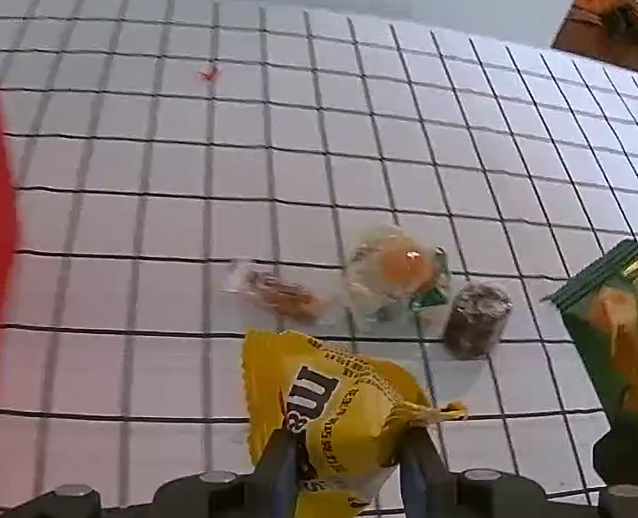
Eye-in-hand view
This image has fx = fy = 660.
Let me know the depth of the surface at 573,240. (in cm)
43.0 centimeters
how much deeper in the frame is the surface at 384,27 than the surface at 355,450
(in cm)
40.5 centimeters
How far into the scene is the surface at 429,3, counting from the camera? (in cm)
125.6 centimeters
